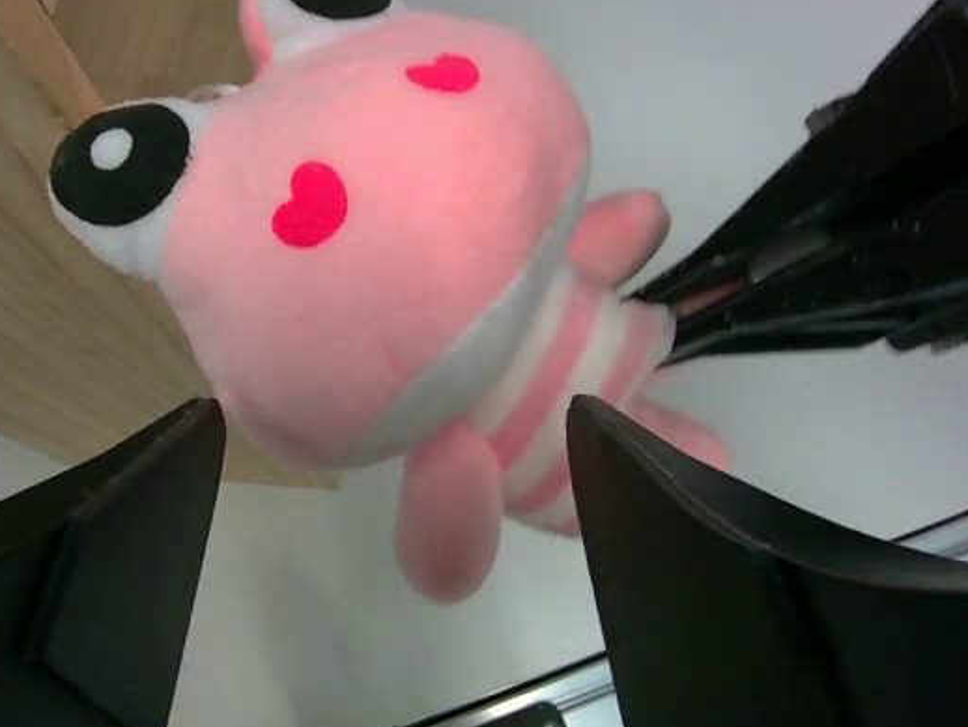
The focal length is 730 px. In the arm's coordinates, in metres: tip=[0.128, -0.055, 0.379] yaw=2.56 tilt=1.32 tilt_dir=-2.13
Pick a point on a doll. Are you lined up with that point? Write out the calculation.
Doll: at (380, 264)
Where the gripper would land if lowered vertically: (391, 416)
Offset right in the picture ≈ 0.001 m
Offset up in the picture ≈ 0.021 m
Picture right, in the arm's axes = (cos(yaw), sin(yaw)) = (cos(2.56), sin(2.56)) = (-0.836, 0.549)
Picture up, in the arm's axes = (-sin(yaw), cos(yaw)) = (-0.549, -0.836)
Move = offset right * picture right + offset up * picture up = 0.001 * (-0.836, 0.549) + 0.021 * (-0.549, -0.836) = (-0.012, -0.017) m
Goal = tip + move = (0.128, -0.055) + (-0.012, -0.017) = (0.116, -0.072) m
Distance to move = sqrt((-0.012)^2 + (-0.017)^2) = 0.021 m
Lined up (within 0.02 m)? 0.021 >= 0.02, so no
